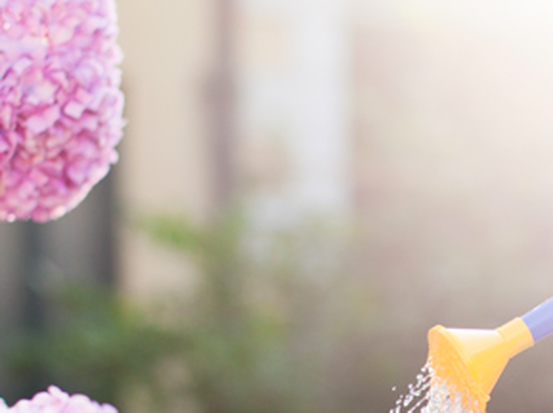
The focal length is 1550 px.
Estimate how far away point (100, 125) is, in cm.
110.1
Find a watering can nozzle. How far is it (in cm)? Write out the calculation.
Location: (475, 358)
Opposite edges: (433, 379), (529, 331)
Apparent size = √((529 - 433)² + (379 - 331)²) = 107 px
Real size ≈ 7.9 cm
Distance = focal length · real size / apparent size = 1550 · 7.9 / 107 = 114.4 cm
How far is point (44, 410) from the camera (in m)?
0.94
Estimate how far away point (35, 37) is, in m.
1.08
